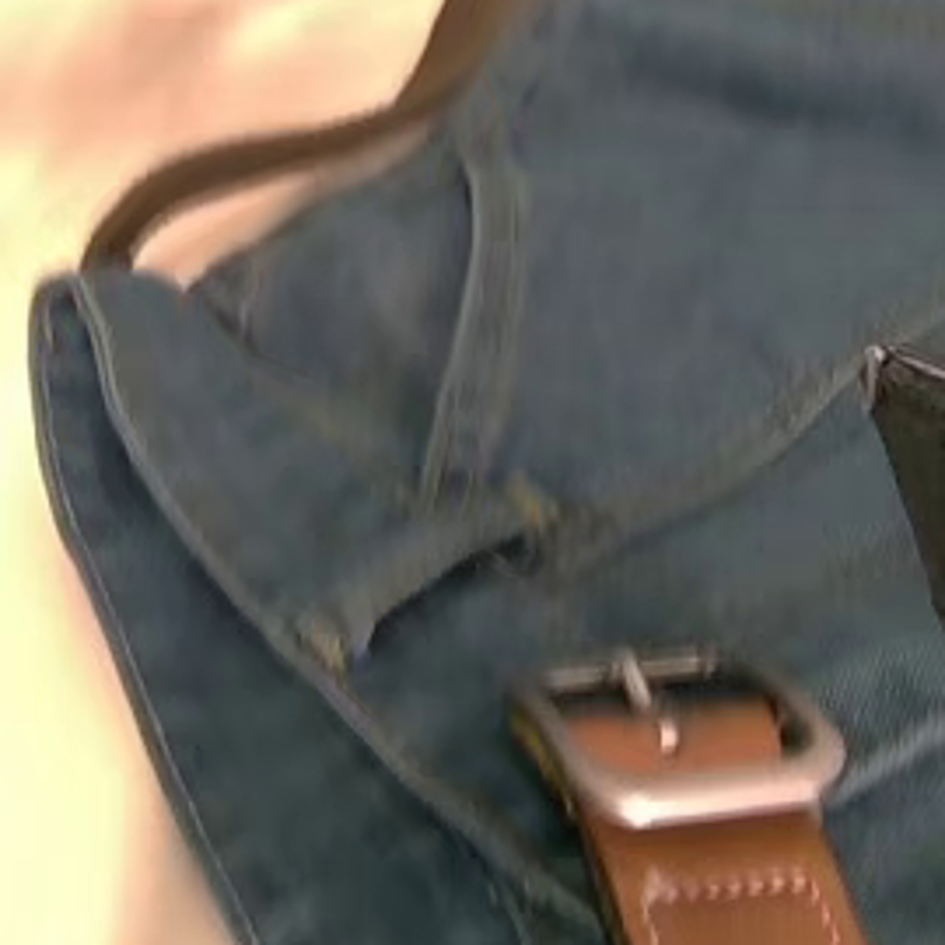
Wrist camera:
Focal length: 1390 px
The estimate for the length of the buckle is 4.2 centimeters.
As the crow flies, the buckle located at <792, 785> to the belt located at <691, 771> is 1.3 centimeters.
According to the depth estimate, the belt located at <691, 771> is 18.5 centimeters from the camera.
